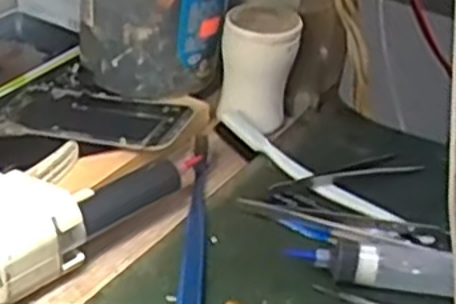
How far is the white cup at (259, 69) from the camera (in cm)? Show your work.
Edge pixels: (286, 7), (264, 134)
Actual size: about 9.5 cm
Size in the image = sqrt((286 - 264)^2 + (134 - 7)^2) = 129 px
Focal length: about 790 px
Depth = focal length * actual size / size in the image = 790 * 9.5 / 129 = 58.2 cm
